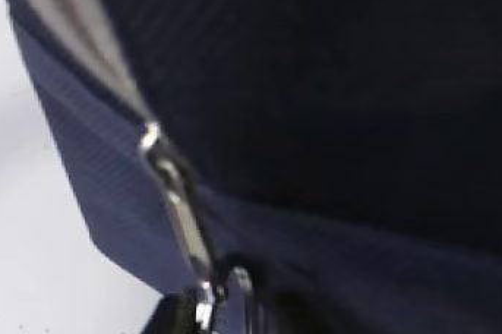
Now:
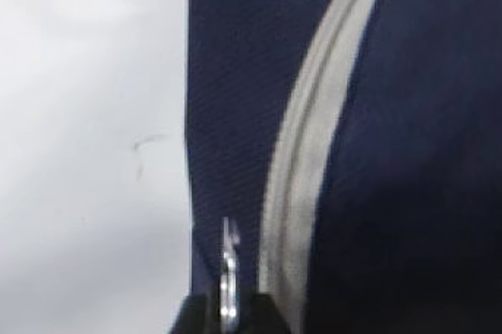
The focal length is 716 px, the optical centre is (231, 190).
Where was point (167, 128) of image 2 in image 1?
out of view
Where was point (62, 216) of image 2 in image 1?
out of view
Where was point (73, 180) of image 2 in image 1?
out of view
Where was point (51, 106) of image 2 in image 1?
out of view
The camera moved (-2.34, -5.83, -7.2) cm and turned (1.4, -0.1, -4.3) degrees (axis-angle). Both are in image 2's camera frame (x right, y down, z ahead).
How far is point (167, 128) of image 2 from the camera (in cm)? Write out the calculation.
Same point in image 1: out of view, so can't triangulate
Depth ≈ 39.3 cm
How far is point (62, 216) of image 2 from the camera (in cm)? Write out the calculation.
Same point in image 1: out of view, so can't triangulate
Depth ≈ 36.1 cm
